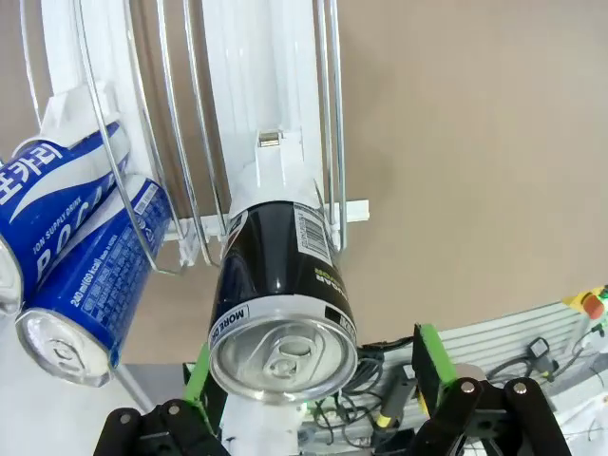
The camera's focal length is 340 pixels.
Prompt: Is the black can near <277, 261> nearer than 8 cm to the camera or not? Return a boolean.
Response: False

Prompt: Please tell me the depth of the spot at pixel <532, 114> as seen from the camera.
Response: I'd say 21.9 cm.

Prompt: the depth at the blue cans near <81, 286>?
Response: Around 12.3 cm.

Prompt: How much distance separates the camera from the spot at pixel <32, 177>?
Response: Around 11.0 cm.

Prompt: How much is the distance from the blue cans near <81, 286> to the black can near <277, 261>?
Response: Roughly 8.6 cm.

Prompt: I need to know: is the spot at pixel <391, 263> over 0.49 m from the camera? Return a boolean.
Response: False

